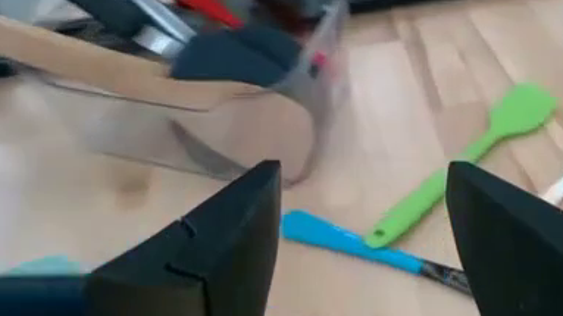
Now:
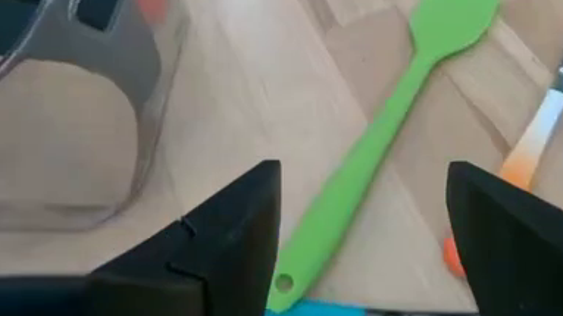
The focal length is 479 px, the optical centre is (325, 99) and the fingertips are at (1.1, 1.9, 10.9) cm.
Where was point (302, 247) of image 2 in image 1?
[395, 217]
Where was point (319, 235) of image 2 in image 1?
[405, 214]
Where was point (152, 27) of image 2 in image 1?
[331, 87]
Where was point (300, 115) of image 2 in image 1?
[407, 152]
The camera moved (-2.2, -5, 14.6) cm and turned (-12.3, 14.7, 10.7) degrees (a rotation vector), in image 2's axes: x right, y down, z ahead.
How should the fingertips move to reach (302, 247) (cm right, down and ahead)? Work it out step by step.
Same point in image 1: (395, 217)
Lens distortion: small
With the camera's turn undone = (395, 217) rotated by (12.3, -14.7, -10.7) degrees = (282, 108)
Disparity in y = 108 - 247 = -139 px
Pixels from centre = 108 - 99 = 9 px
Depth = (focal length * move down - pixels from centre * move ahead) / disparity = (479 * (-5) - 9 * 14.6) / (-139) = (-2395 - 131.4) / (-139) = -2526.4 / (-139) = 18.2 cm
Right of the camera = (x - centre x) * depth / focal length = (302 - 325) * 18.2 / 479 = -0.9 cm
Down from the camera = (y - centre y) * depth / focal length = (247 - 99) * 18.2 / 479 = 5.6 cm
Offset = (right, down, depth) - fingertips = (-0.9, 5.6, 18.2) - (1.1, 1.9, 10.9) = (-2.0, 3.7, 7.3) cm
Is that point where the fingertips would close? no
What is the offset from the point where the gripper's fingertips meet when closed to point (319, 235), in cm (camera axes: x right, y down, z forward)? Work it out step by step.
Same point in image 1: (405, 214)
Lens distortion: small
With the camera's turn undone = (405, 214) rotated by (12.3, -14.7, -10.7) degrees = (291, 103)
Disparity in y = 103 - 235 = -132 px
Pixels from centre = 103 - 99 = 4 px
Depth = (focal length * move down - pixels from centre * move ahead) / disparity = (479 * (-5) - 4 * 14.6) / (-132) = (-2395 - 58.4) / (-132) = -2453.4 / (-132) = 18.6 cm
Right of the camera = (x - centre x) * depth / focal length = (319 - 325) * 18.6 / 479 = -0.2 cm
Down from the camera = (y - centre y) * depth / focal length = (235 - 99) * 18.6 / 479 = 5.3 cm
Offset = (right, down, depth) - fingertips = (-0.2, 5.3, 18.6) - (1.1, 1.9, 10.9) = (-1.3, 3.4, 7.7) cm
Is that point where the fingertips would close? no
